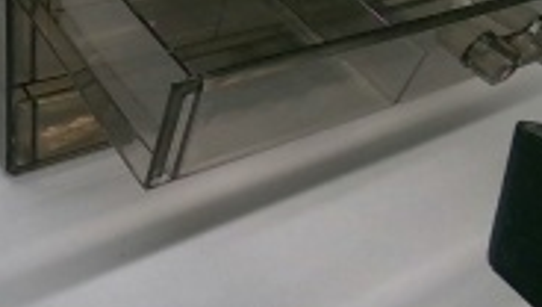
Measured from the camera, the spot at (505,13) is 7.3 inches away.
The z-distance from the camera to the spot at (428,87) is 7.5 inches.
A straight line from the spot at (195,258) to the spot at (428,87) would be 3.6 inches long.
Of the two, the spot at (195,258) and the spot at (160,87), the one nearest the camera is the spot at (160,87).
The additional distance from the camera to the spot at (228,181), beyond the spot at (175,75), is 4.8 inches.
